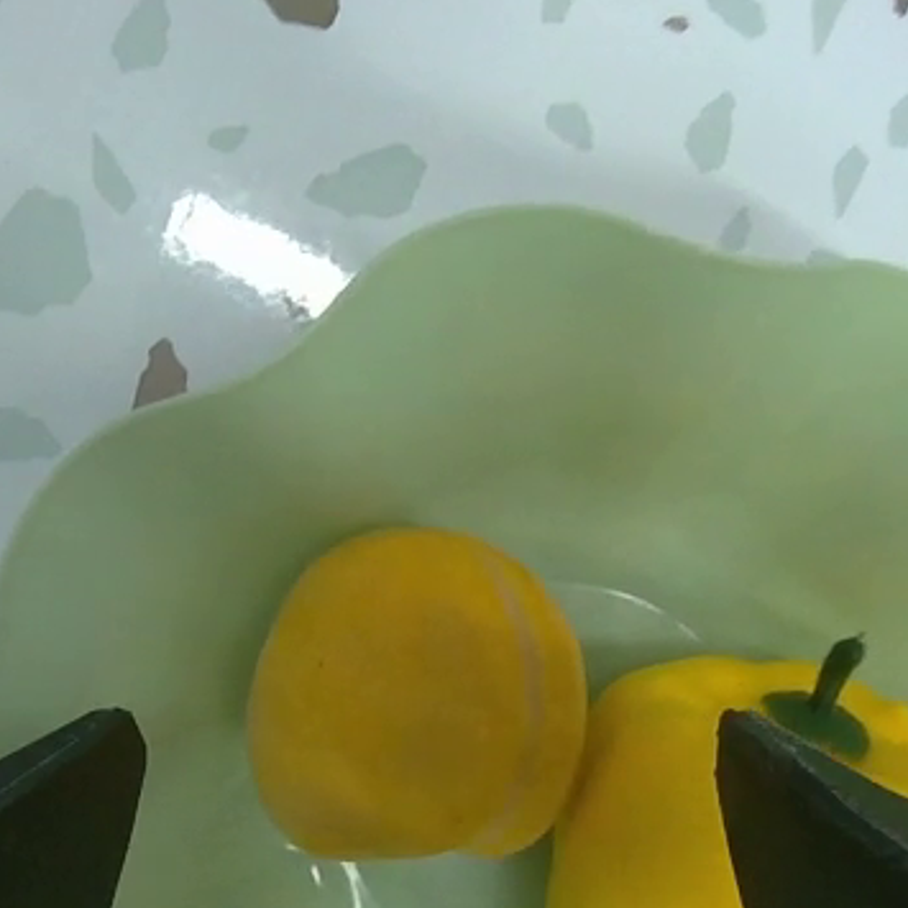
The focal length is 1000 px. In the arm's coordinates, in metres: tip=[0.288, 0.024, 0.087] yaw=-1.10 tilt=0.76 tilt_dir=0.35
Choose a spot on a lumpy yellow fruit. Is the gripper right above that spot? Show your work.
Lumpy yellow fruit: pixel (420, 686)
Spot straight below the gripper: (418, 711)
Offset right in the picture ≈ 0.000 m
Offset up in the picture ≈ 0.003 m
Picture right, in the arm's axes = (cos(yaw), sin(yaw)) = (cos(-1.10), sin(-1.10)) = (0.454, -0.891)
Picture up, in the arm's axes = (-sin(yaw), cos(yaw)) = (0.891, 0.454)
Move = offset right * picture right + offset up * picture up = 0.000 * (0.454, -0.891) + 0.003 * (0.891, 0.454) = (0.003, 0.001) m
New position = tip + move = (0.288, 0.024) + (0.003, 0.001) = (0.291, 0.025) m
Length of the move = sqrt(0.003^2 + 0.001^2) = 0.003 m
Lined up (within 0.02 m)? 0.003 < 0.02, so yes
